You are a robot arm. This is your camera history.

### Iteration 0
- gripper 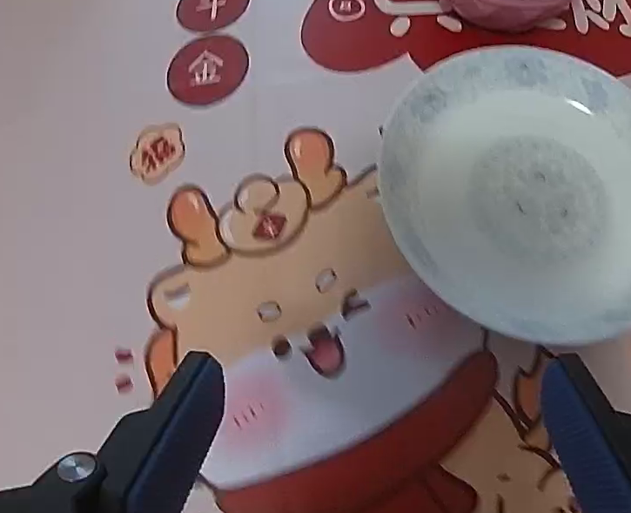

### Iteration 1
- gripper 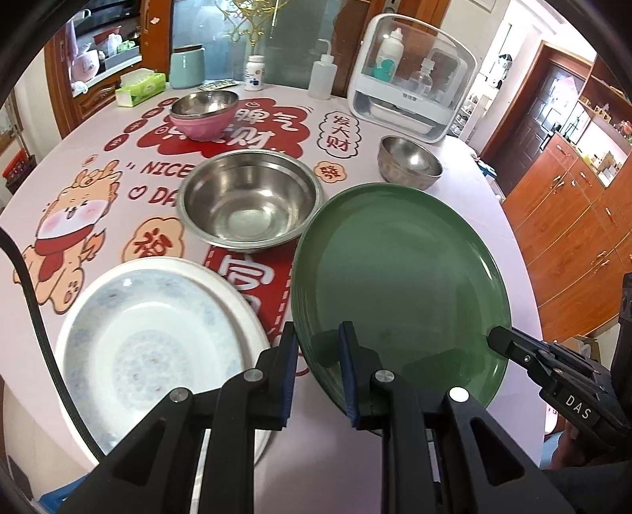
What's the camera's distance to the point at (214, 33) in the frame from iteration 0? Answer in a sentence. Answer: That's 345 millimetres.
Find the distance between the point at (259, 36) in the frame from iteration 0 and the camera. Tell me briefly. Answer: Somewhere near 340 millimetres.
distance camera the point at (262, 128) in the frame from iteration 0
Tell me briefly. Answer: 309 millimetres from the camera.
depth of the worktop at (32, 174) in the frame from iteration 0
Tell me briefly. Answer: About 311 millimetres.
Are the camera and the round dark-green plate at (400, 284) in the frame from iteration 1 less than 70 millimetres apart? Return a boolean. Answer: false
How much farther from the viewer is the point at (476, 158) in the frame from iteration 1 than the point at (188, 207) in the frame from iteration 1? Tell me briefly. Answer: About 1734 millimetres further away.
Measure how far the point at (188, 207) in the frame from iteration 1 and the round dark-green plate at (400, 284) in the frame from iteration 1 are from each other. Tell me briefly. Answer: roughly 211 millimetres
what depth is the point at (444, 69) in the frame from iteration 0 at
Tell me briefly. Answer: Estimated at 279 millimetres.
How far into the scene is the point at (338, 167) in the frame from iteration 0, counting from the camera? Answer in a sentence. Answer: The camera is 294 millimetres from the point at (338, 167) in the frame from iteration 0.
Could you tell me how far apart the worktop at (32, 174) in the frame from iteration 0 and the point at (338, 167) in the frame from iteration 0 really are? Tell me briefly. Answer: ~198 millimetres
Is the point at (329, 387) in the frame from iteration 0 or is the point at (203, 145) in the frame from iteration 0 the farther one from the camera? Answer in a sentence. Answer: The more distant is the point at (203, 145) in the frame from iteration 0.
